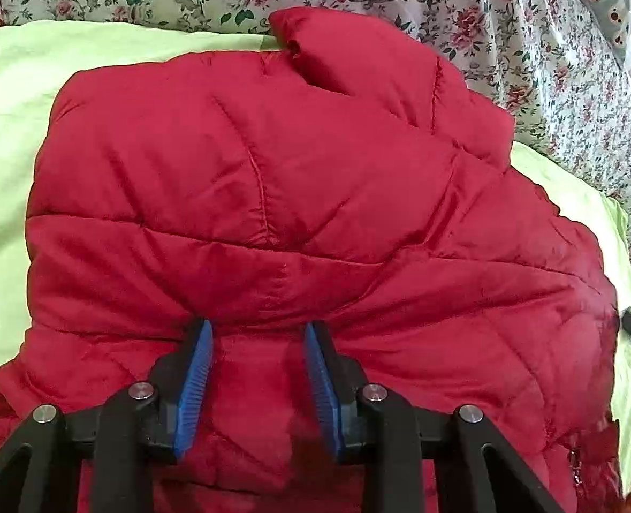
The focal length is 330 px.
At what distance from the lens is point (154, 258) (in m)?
0.100

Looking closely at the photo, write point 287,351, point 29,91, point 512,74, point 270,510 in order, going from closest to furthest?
point 270,510 < point 287,351 < point 29,91 < point 512,74

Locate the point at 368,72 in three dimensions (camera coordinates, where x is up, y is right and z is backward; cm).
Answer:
(12.3, 4.1, -19.8)

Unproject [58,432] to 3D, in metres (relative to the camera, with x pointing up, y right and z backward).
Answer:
(-0.042, -0.056, -0.050)

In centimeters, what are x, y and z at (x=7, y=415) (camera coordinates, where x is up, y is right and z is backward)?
(-6.3, -11.0, -7.1)

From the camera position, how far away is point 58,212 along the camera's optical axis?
92 mm

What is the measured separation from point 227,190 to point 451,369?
109 millimetres

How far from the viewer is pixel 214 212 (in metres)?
0.106

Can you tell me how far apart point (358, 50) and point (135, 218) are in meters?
0.185

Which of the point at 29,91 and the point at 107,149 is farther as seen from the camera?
the point at 29,91

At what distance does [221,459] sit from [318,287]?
0.068 meters

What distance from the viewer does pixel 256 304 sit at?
11.2cm

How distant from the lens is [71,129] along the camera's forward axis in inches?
3.78

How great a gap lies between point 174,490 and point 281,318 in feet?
0.239

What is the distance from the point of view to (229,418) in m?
0.096

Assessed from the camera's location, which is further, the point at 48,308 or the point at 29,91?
the point at 29,91

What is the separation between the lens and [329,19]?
0.621 ft

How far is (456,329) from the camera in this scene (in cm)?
13.0

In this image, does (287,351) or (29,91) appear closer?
(287,351)

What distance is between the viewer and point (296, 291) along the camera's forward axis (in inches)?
4.46

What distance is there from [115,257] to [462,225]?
0.138m

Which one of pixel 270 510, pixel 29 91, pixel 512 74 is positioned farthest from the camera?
pixel 512 74

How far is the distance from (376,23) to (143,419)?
10.76 inches
